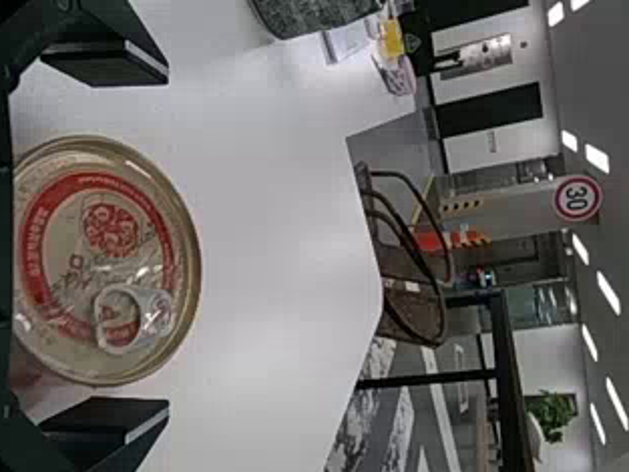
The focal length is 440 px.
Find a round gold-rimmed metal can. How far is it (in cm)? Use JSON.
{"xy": [103, 229], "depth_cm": 13.1}
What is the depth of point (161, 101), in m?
0.206
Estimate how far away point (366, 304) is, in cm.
46.0
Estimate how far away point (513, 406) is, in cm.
97.7
